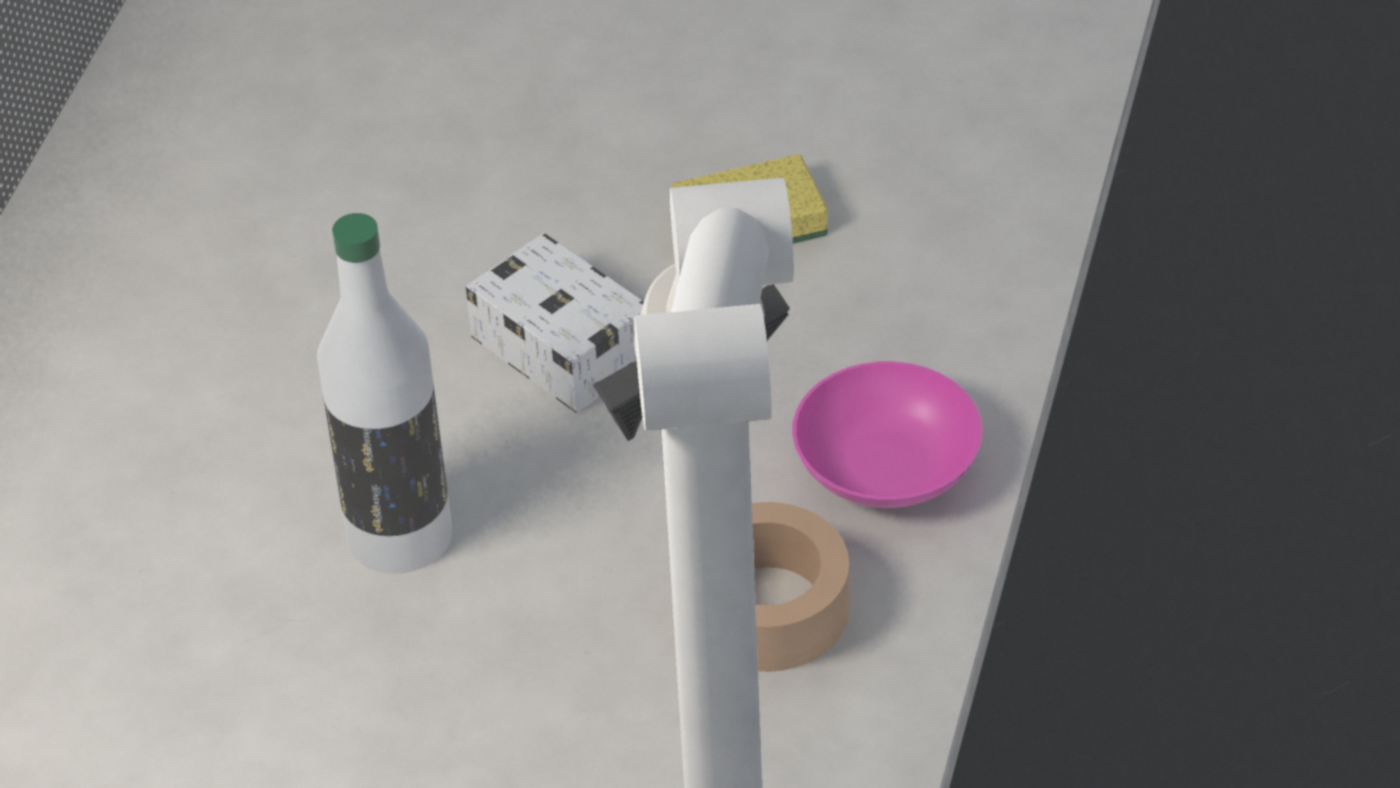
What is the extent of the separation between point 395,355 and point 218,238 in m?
0.433

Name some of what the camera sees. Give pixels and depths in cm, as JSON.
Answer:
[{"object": "box", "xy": [554, 320], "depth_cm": 256.9}]

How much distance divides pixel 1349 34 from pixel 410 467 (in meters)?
1.878

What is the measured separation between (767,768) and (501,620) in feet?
0.751

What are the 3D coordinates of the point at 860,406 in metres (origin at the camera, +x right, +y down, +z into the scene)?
(0.118, 0.009, 2.557)

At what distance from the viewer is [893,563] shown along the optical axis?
8.095 feet

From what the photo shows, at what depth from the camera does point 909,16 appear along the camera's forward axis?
2.882 metres

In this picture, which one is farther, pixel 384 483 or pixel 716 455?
pixel 384 483

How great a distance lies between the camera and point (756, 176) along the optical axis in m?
2.709

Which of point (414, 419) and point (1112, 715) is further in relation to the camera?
point (1112, 715)

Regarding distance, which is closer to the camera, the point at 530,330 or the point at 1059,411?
the point at 530,330

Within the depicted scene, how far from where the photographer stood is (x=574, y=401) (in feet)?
8.433

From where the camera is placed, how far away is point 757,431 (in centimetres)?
256.1

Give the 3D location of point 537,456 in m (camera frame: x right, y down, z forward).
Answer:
(-0.119, 0.046, 2.551)

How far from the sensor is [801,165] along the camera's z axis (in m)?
2.716

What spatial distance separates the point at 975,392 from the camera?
258.1cm

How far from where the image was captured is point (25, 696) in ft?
7.909

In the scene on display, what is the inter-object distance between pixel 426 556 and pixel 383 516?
0.057 meters
